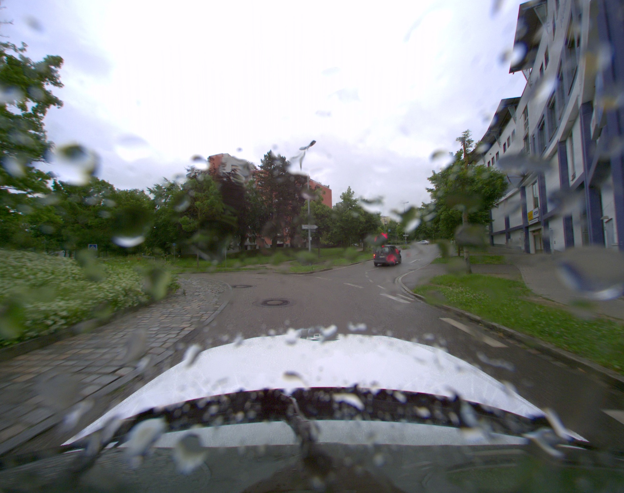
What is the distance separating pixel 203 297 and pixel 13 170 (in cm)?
557

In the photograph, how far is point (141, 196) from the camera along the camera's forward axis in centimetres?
5611

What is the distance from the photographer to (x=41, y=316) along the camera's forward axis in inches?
146

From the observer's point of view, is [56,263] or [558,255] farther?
[558,255]

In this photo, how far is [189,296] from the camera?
711 centimetres

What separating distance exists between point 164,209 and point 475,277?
4542 centimetres

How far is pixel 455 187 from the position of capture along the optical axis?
37.7ft

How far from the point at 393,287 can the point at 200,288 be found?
749cm

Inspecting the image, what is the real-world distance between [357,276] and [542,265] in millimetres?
13509

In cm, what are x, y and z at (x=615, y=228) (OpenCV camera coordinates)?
(742, -40, 579)

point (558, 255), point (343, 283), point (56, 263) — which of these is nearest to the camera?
point (56, 263)

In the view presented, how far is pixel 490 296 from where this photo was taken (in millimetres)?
5981

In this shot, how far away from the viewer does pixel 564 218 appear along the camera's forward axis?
1595 cm

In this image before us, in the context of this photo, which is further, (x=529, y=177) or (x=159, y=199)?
(x=159, y=199)

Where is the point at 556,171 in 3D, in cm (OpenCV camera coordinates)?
(1907, -574, 1852)

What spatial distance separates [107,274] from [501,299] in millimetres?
10919

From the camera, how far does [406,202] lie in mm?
52366

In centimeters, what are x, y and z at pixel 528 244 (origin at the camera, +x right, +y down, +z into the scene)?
(2477, -11, 2732)

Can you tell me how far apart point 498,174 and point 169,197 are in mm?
51389

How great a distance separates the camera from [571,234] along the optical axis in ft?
51.0

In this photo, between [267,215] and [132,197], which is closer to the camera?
[267,215]

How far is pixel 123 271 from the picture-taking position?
8.02 m

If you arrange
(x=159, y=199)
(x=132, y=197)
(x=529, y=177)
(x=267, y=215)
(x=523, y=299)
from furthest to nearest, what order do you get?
(x=132, y=197)
(x=159, y=199)
(x=267, y=215)
(x=529, y=177)
(x=523, y=299)
